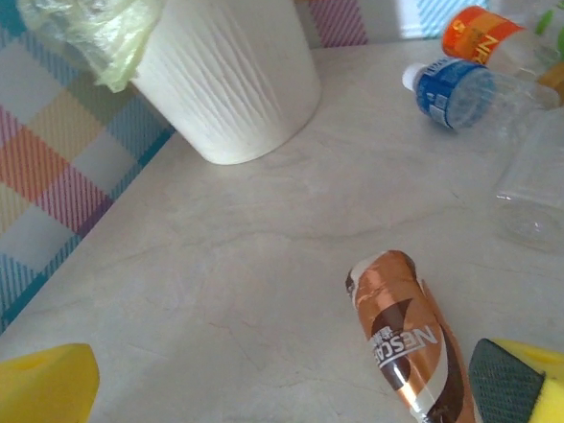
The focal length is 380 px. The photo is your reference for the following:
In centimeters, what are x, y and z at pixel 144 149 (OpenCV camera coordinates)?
(-26.9, -12.2, 73.5)

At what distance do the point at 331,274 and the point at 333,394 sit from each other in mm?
110

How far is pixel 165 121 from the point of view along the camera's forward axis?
75.6 cm

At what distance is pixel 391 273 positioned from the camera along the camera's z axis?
271 mm

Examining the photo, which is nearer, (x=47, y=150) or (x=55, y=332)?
(x=55, y=332)

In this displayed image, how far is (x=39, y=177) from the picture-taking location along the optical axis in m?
0.606

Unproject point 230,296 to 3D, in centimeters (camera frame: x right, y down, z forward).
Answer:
(-5.5, 9.2, 40.4)

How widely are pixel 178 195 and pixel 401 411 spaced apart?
1.373 feet

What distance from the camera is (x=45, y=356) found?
8.1 cm

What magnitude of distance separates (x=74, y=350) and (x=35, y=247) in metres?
0.651

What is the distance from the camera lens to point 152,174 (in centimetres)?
64.1

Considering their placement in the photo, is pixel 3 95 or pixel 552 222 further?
pixel 3 95

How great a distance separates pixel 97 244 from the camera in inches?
22.98

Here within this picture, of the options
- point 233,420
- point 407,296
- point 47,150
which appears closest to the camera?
point 407,296

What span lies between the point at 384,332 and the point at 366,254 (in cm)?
11.8

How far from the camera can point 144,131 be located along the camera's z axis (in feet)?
2.383

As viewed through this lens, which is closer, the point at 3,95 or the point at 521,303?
the point at 521,303

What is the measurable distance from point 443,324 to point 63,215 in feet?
2.068

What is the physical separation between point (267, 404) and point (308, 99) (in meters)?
0.383

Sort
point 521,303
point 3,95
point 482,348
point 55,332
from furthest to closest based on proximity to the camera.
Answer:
point 3,95 → point 55,332 → point 521,303 → point 482,348

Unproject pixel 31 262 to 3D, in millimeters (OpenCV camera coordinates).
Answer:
(-421, 85, 621)

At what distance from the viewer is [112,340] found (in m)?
0.440

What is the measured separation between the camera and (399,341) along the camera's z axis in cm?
24.5
